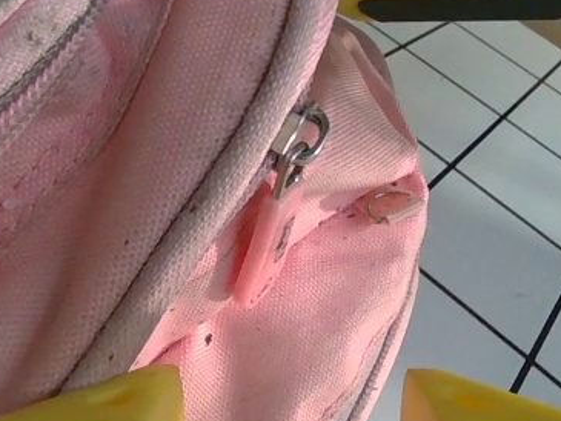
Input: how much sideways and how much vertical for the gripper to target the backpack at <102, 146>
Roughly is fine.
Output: 3 centimetres left, then 4 centimetres up.
